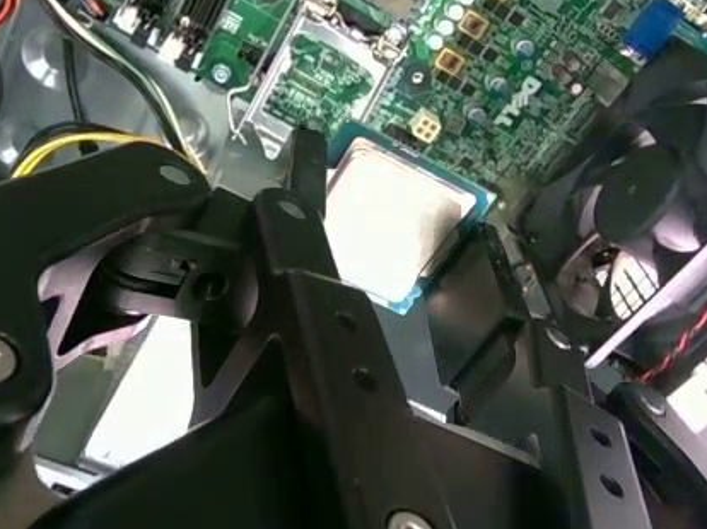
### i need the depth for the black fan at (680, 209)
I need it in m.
0.212 m

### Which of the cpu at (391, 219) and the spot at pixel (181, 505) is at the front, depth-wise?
the spot at pixel (181, 505)

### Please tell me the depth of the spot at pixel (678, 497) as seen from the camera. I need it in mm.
105 mm

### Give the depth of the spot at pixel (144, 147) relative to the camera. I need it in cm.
10.9 cm

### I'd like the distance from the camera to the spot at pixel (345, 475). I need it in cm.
6.6 cm

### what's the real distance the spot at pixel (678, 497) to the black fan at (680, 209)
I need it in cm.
13.0 cm

